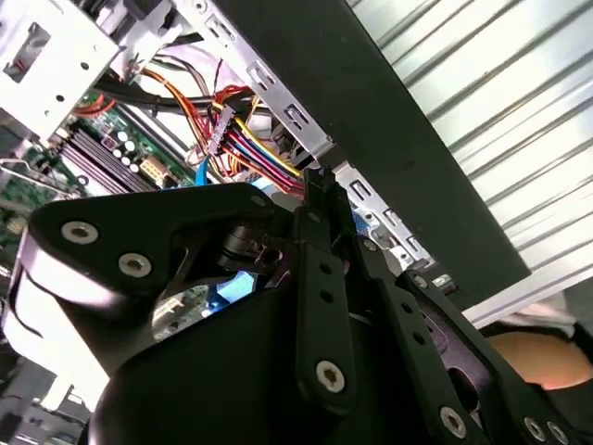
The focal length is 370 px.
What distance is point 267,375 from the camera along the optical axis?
0.067 m

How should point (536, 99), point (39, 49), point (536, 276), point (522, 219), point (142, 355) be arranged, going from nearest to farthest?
1. point (142, 355)
2. point (39, 49)
3. point (536, 99)
4. point (522, 219)
5. point (536, 276)

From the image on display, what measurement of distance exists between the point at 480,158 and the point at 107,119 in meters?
0.343

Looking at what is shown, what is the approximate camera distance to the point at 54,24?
0.466 ft

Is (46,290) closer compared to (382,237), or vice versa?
(46,290)

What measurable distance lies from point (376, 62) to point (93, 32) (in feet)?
0.368

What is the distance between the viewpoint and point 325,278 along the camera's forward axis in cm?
8.9

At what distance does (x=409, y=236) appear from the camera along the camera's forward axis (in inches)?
7.55

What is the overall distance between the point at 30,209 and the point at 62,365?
353 millimetres

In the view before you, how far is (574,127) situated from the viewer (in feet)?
1.096

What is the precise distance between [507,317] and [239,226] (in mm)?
549

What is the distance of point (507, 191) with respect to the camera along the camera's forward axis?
1.221 feet

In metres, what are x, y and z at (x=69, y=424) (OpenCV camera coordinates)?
(-0.237, 0.214, 0.382)

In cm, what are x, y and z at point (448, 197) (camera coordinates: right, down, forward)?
(7.3, -1.1, 17.3)

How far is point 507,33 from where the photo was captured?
29.1 cm

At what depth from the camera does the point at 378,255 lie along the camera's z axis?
4.90 inches

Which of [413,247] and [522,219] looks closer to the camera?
[413,247]

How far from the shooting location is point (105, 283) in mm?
64

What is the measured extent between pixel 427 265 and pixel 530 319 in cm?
43.3

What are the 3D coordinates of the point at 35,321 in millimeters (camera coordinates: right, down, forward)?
(-52, 20, 72)

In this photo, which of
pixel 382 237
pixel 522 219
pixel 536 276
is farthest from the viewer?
pixel 536 276

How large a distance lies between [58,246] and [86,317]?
1.4cm

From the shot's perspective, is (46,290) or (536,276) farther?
(536,276)
